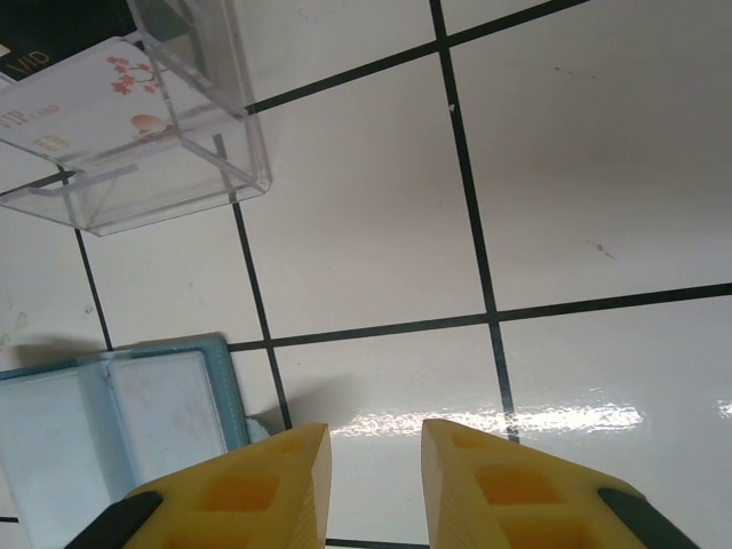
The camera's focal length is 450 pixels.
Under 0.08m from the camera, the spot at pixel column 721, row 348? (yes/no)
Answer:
No
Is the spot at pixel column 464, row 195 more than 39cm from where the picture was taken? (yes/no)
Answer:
No
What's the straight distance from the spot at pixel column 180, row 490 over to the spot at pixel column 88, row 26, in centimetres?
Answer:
About 17.6cm
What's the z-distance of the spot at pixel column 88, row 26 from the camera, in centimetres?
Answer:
About 16.5cm
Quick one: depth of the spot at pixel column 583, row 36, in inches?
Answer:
About 5.6in
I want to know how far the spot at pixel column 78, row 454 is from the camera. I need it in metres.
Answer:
About 0.237m
